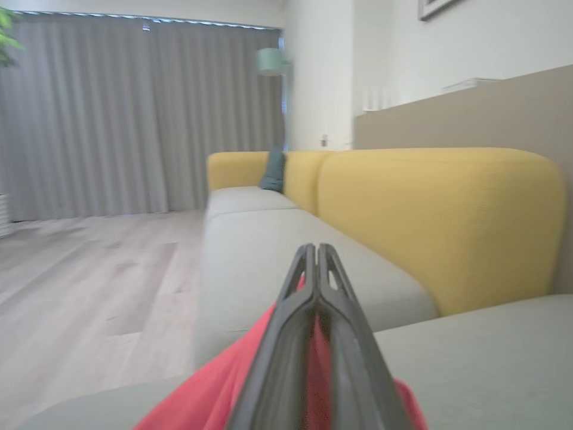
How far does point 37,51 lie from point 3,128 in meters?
0.85

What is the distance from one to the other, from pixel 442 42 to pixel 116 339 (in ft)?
6.51

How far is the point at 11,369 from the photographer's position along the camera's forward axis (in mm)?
981

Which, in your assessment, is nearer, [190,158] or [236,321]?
[236,321]

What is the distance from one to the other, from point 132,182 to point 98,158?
0.41 m

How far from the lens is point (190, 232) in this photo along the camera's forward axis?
2.65 meters

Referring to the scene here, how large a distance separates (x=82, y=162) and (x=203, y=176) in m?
1.26

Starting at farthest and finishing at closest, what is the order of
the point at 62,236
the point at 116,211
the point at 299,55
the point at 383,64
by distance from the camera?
the point at 116,211
the point at 299,55
the point at 62,236
the point at 383,64

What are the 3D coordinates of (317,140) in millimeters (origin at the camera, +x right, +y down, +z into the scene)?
(278, -649, 2566)

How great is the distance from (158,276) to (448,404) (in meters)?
1.68

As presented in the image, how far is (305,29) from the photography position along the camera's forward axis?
2.71 metres

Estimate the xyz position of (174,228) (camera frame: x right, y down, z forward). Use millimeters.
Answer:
(-1030, 128, 2803)

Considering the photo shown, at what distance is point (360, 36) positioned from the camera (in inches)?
71.01

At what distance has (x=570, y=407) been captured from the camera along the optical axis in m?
0.28

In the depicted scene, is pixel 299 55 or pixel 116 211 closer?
pixel 299 55

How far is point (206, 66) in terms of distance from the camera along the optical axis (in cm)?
347.3

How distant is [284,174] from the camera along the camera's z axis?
2448mm

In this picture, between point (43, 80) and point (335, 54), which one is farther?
point (43, 80)

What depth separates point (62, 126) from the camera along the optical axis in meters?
3.27

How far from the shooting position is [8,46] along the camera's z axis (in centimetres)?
302.9

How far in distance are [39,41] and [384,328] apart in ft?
13.67

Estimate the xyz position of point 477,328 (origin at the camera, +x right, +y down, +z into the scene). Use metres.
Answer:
(0.329, 0.195, 0.461)

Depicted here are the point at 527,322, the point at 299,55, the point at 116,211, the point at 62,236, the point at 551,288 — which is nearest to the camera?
the point at 527,322
